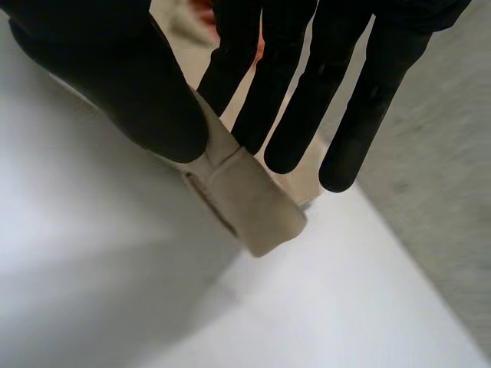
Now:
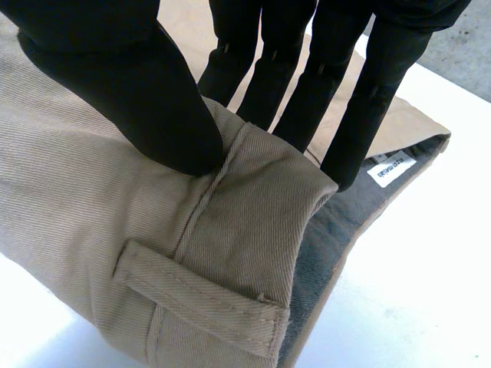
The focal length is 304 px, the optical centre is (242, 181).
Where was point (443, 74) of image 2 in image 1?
[378, 210]
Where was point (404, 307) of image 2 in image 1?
out of view
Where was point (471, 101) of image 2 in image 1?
[389, 245]
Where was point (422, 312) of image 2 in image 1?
out of view
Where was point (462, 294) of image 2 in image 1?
out of view
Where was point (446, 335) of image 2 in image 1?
out of view
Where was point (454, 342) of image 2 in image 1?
out of view
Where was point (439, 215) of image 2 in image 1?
out of view
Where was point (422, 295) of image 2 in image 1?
out of view
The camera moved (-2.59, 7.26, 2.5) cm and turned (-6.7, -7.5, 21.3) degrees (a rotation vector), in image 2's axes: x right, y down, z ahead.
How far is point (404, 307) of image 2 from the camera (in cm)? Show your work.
Match in image 1: out of view, so can't triangulate
Depth ≈ 15.7 cm
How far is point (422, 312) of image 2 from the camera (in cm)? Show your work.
Match in image 1: out of view, so can't triangulate
Depth ≈ 15.8 cm
